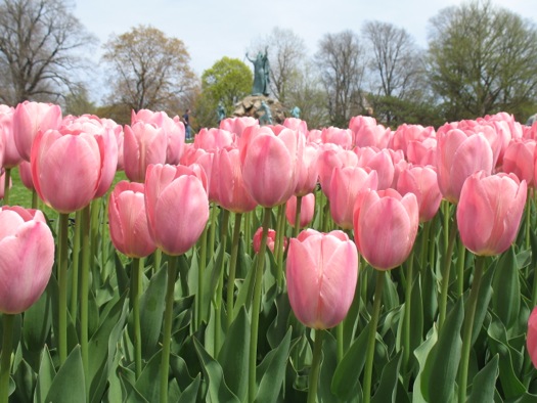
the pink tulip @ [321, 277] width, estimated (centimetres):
4.9
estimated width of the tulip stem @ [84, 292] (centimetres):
0.7
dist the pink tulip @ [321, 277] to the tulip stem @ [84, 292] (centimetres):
21.9
